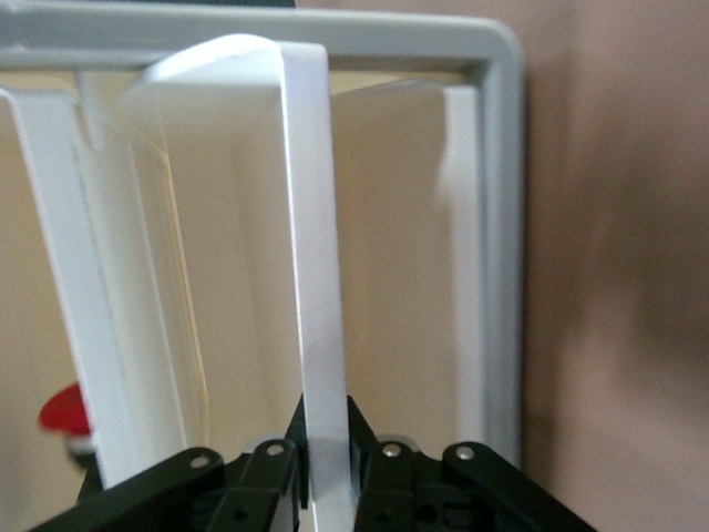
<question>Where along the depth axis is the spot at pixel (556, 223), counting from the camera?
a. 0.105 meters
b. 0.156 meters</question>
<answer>b.</answer>
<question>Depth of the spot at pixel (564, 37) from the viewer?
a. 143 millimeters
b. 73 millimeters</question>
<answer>a.</answer>
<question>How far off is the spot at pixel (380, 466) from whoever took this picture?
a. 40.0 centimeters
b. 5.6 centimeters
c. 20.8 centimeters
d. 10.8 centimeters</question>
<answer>d.</answer>
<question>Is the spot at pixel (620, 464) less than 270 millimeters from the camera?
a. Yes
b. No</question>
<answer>a.</answer>
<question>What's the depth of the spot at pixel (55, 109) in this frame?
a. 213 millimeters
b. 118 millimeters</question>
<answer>b.</answer>
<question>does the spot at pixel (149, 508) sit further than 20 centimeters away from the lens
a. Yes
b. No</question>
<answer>b.</answer>
